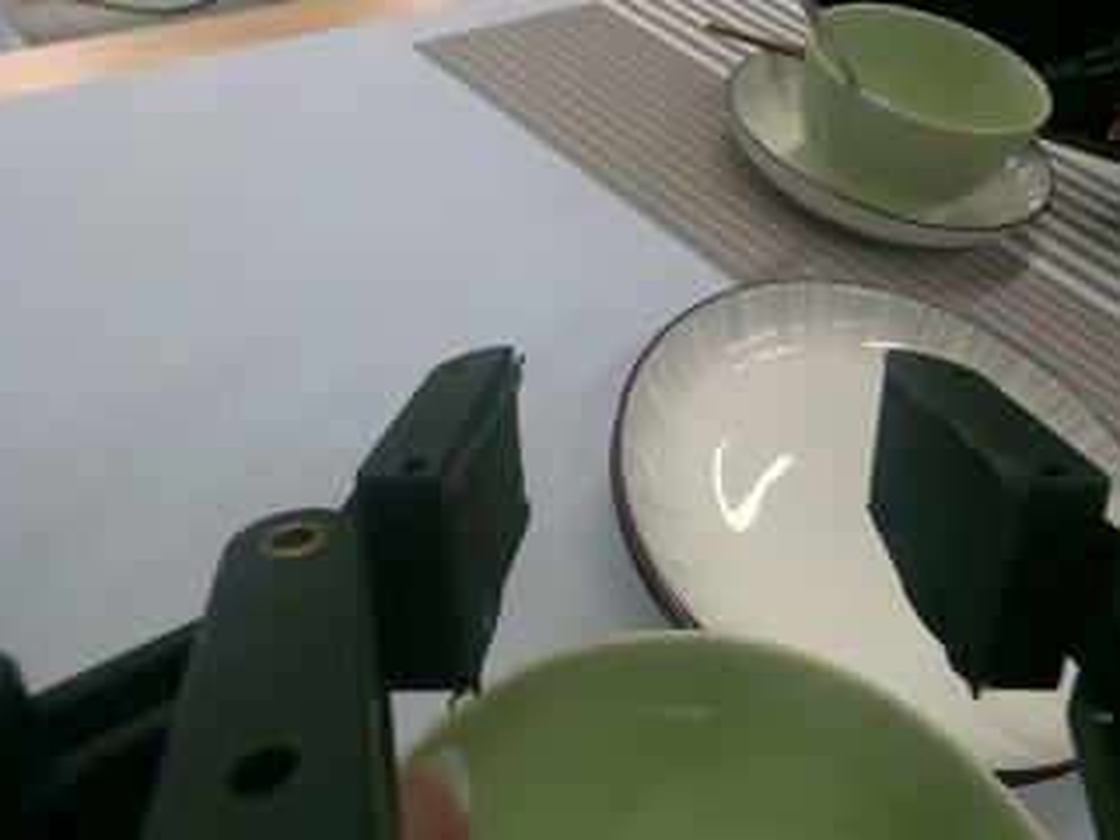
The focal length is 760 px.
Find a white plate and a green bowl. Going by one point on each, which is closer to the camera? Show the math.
White plate: at (750, 369), depth ≈ 28.5 cm
Green bowl: at (715, 743), depth ≈ 14.7 cm
Compare the depths: 14.7 < 28.5
Closer to the camera: green bowl
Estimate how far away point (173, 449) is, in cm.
24.3
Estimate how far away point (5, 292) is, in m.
0.272
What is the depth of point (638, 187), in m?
0.383
